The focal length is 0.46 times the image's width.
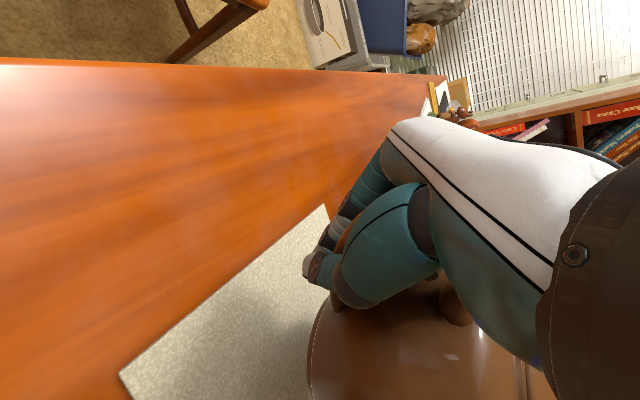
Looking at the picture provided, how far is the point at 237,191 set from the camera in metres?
0.229

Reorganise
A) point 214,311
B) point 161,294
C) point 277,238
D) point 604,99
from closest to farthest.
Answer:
point 161,294 → point 214,311 → point 277,238 → point 604,99

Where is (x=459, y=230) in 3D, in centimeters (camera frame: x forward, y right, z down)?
(6.8, 3.1, 0.7)

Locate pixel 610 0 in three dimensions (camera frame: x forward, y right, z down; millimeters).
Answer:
(1466, 1400, -961)

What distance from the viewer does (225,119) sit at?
0.744 ft

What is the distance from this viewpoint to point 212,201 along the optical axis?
0.209 metres

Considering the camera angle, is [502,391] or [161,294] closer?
[502,391]

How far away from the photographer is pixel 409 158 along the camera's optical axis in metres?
0.104

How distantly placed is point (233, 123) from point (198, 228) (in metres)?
0.085

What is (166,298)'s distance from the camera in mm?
176

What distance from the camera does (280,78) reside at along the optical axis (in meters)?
0.286

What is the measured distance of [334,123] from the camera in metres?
0.361

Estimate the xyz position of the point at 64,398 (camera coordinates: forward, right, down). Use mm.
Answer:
(135, -113, 88)

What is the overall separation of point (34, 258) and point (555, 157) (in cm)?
18.9

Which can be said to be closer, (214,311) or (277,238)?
(214,311)

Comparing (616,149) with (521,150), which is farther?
(616,149)

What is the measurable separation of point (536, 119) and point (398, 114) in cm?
83.7

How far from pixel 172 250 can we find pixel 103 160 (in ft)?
0.201

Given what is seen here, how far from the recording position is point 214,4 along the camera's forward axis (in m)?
1.212

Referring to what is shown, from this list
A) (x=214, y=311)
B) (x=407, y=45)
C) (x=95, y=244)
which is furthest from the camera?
(x=407, y=45)

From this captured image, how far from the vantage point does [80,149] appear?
0.150 meters

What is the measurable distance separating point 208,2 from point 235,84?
122.5cm

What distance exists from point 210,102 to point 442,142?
6.99 inches
